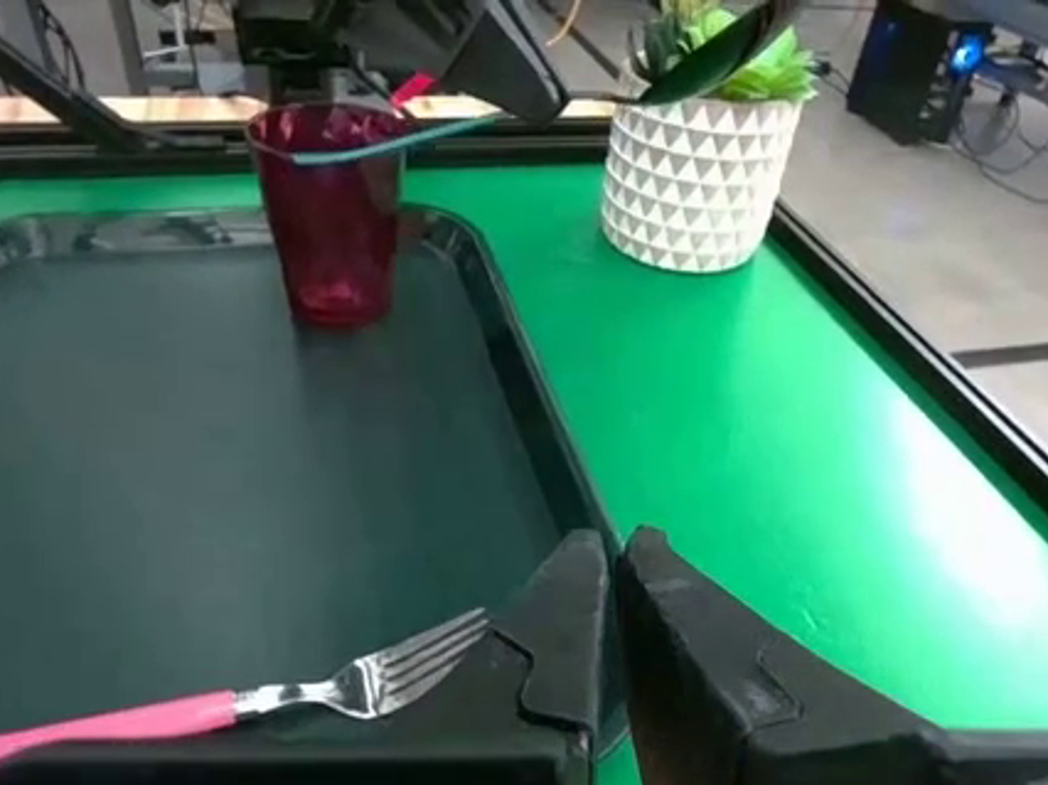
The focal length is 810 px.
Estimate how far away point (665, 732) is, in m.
0.077
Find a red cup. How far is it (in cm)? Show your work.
Position in the image: (333, 205)
Opposite edges: (325, 107), (325, 323)
Apparent span = 323 - 107 = 216 px
Physical span ≈ 13.1 cm
Depth = focal length × physical span / apparent span = 810 × 13.1 / 216 = 49.1 cm
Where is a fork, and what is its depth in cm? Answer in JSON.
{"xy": [397, 673], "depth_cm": 33.2}
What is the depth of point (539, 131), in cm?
83.2
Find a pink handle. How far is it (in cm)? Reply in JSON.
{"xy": [195, 714], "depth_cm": 30.7}
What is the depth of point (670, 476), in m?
0.452
